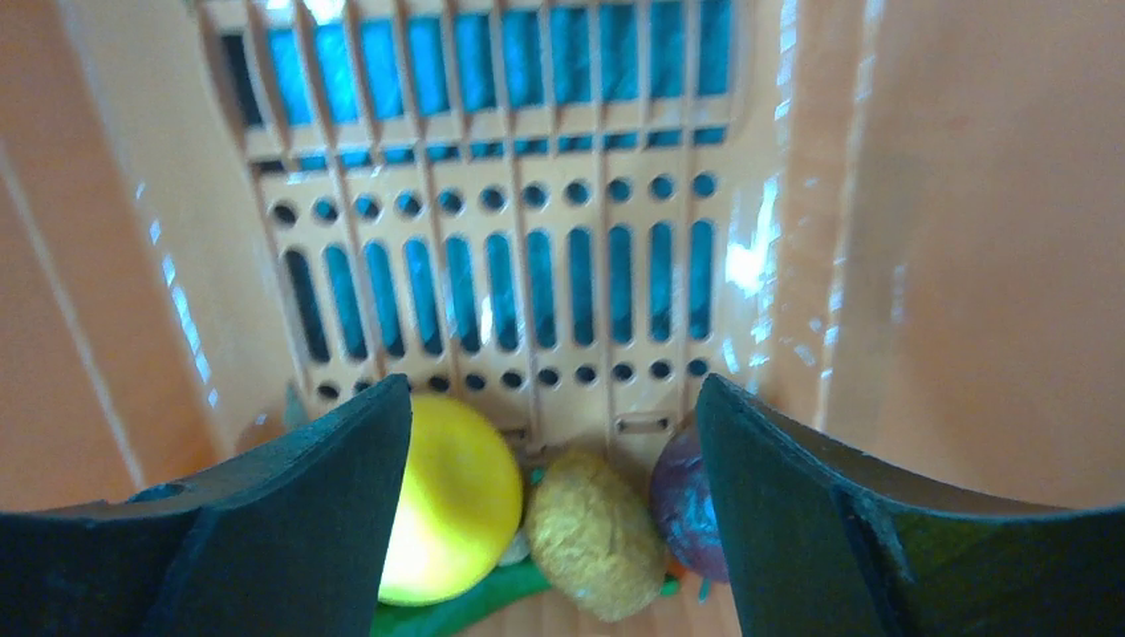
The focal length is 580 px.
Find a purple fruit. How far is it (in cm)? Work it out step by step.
Pixel: (681, 504)
Endpoints: (668, 443), (696, 573)
Size in pixels = sqrt((696 - 668)**2 + (573 - 443)**2) = 133 px
Physical size ~ 4.9 cm
Depth = focal length * physical size / size in pixels = 580 * 4.9 / 133 = 21.4 cm
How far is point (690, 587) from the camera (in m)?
0.242
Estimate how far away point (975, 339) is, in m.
0.128
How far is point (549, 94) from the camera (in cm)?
19.8
